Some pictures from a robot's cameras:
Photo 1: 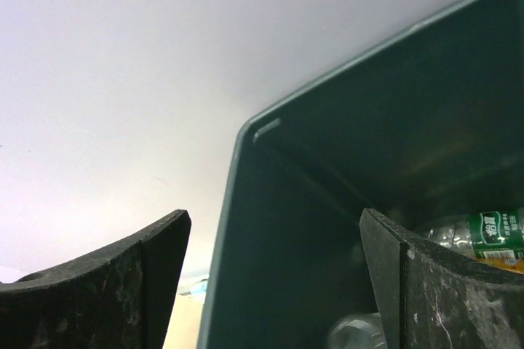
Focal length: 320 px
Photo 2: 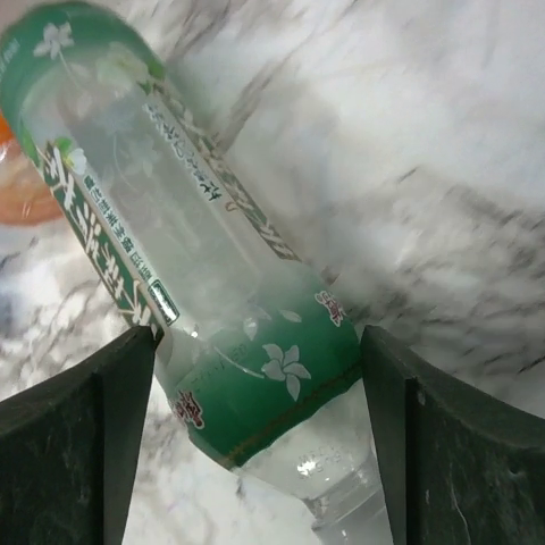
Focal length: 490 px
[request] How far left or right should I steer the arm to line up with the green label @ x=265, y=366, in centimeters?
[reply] 0.3 cm to the right to line up with the green label @ x=265, y=366.
